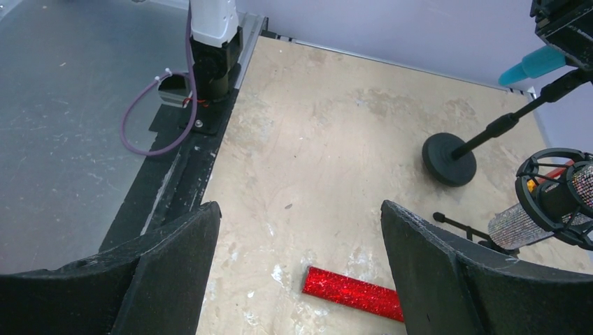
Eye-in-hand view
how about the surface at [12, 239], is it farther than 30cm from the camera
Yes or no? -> yes
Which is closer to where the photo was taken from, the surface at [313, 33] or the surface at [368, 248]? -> The surface at [368, 248] is closer.
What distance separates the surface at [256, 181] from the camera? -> 52.6cm, roughly.
